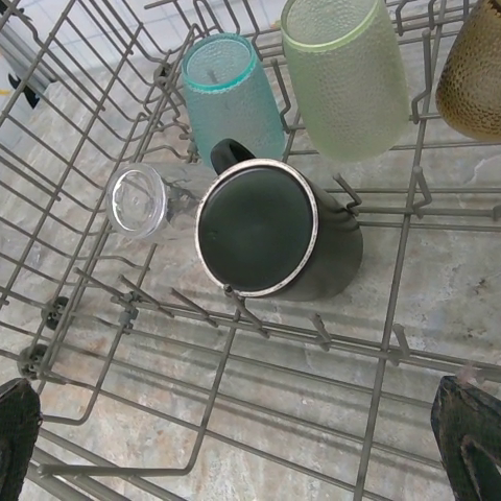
* **fingertip distance (the pale green tumbler at [340, 42]) (inches):** 8.1
* **lateral correction for the amber tumbler at [496, 91]:** right
* **remaining stroke from the gripper tips to the teal tumbler at [229, 98] (inches):** 9.0
* **TCP line-up move for the teal tumbler at [229, 98] (inches; positive means right and down):** [-0.1, -1.7]
* **TCP to the amber tumbler at [496, 91] along tool axis (inches):** 6.6
